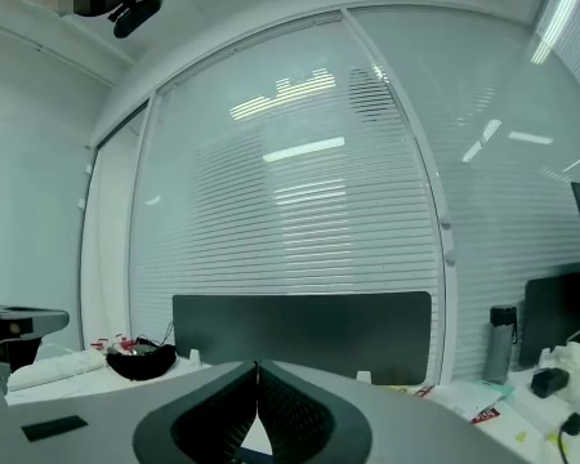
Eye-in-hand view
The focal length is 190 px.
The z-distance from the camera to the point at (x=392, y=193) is 0.502 meters.
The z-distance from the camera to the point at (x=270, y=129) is 0.671 meters.
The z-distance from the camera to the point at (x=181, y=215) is 0.698 meters.
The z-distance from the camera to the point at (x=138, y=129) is 1.043 meters.
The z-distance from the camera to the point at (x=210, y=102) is 0.820 meters.
